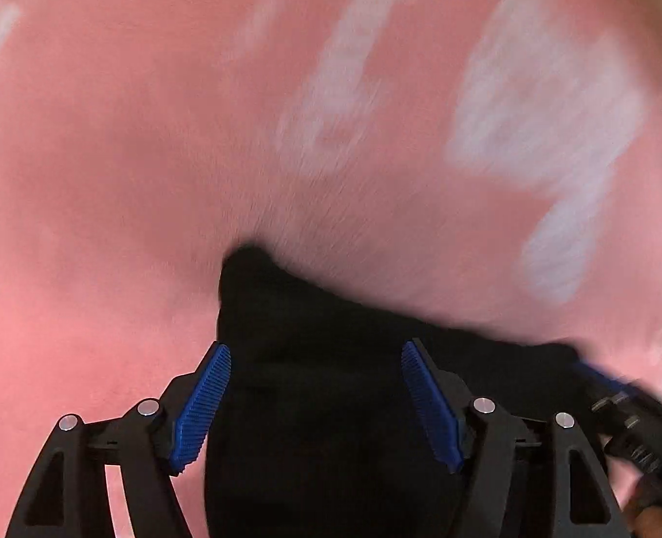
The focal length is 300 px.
How far away does the surface at [479, 63] sit from the point where this was shot? Answer in a sentence.
That's 6.4 inches.
Is it more than 10 inches from the camera to the surface at [345, 370]? Write 1 for yes and 0 for no.
0
What's the depth of the surface at [160, 272] in this frame? Answer in a sentence.
I'd estimate 7.6 inches.
Estimate the camera's range to the surface at [515, 391]. Tell me briefly.
Depth: 7.8 inches.
What's the depth to the surface at [349, 368]? Tell me briefly.
About 7.8 inches.
In this image, is the surface at [293, 191] over 4.1 inches away from the camera? Write 1 for yes and 0 for no.
1
Camera-to-surface at [149, 108] range? Tell me briefly.
5.9 inches or so.
